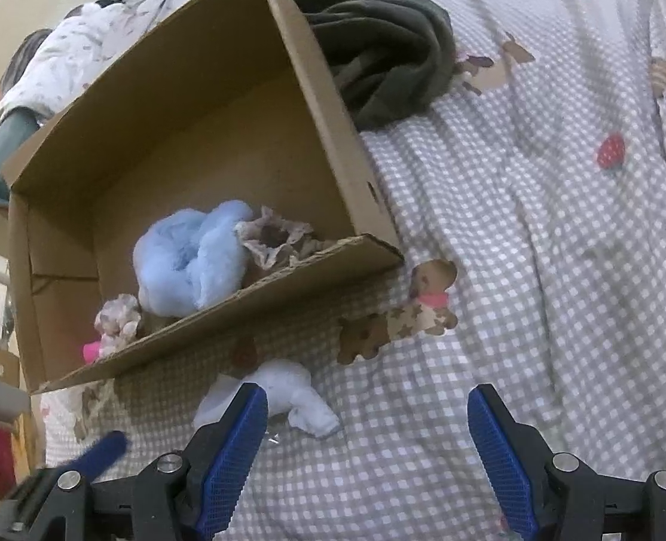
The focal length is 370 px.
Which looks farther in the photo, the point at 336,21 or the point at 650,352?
the point at 336,21

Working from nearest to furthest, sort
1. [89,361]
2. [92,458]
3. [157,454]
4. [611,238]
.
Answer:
1. [611,238]
2. [92,458]
3. [157,454]
4. [89,361]

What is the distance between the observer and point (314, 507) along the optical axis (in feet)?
0.481

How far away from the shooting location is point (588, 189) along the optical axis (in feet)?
0.511

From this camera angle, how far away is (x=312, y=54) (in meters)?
0.173

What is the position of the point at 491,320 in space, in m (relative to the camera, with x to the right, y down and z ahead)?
(0.072, 0.022, 0.155)

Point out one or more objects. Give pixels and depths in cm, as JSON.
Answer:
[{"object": "dark grey garment", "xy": [385, 50], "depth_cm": 23.4}, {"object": "checked bed cover", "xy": [612, 241], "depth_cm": 13.6}, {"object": "open cardboard box", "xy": [314, 79], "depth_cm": 14.8}]

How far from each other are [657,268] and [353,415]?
0.160m

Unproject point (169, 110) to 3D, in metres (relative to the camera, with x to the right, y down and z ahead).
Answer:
(-0.132, -0.128, 0.254)

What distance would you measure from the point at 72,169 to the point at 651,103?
17.28 inches

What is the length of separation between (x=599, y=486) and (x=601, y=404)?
0.313 ft

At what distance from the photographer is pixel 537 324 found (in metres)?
0.149

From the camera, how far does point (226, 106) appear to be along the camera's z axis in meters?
0.274

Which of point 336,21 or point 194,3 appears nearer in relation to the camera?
point 194,3

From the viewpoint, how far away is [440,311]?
0.171m

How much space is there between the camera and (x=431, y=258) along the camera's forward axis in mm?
193

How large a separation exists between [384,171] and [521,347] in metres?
0.140

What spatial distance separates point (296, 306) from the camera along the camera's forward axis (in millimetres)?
223
